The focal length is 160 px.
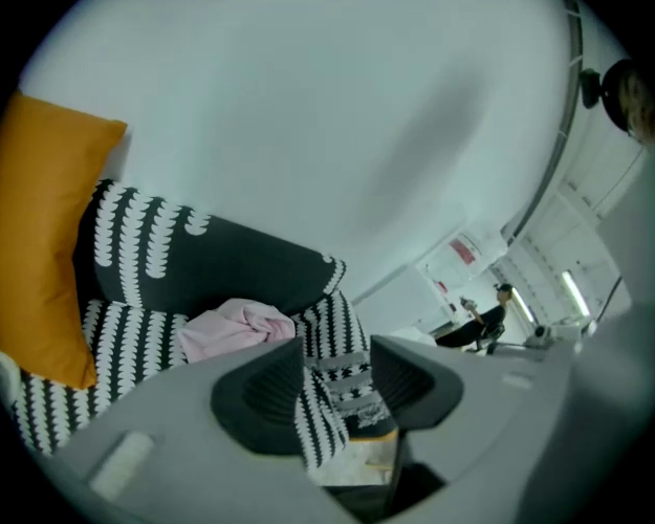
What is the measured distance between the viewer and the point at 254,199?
14.22 inches

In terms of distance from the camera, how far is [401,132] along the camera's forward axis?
1.085ft

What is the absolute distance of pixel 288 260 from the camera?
51.9cm

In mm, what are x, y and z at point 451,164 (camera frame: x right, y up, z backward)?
(469, 374, -453)

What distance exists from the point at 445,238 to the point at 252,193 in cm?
108.0

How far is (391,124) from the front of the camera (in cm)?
30.8

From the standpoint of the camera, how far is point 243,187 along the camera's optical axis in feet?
1.07

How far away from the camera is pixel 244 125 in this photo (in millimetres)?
230

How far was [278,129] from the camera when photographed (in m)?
0.26

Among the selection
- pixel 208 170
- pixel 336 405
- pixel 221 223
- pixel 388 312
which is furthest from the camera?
pixel 388 312

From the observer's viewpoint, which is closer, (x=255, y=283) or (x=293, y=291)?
(x=255, y=283)

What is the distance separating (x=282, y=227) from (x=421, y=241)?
29.70 inches

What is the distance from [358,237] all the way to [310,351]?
1.687 ft

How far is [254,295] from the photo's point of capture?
0.51 metres

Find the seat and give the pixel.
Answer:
(126,341)

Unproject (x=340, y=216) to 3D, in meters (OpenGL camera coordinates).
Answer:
(0.041, 0.149, -0.504)

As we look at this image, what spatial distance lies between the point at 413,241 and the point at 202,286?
3.064 ft

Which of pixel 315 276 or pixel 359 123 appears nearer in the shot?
pixel 359 123

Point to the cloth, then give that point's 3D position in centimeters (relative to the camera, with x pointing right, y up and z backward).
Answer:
(239, 328), at (-24.9, -18.9, -39.7)
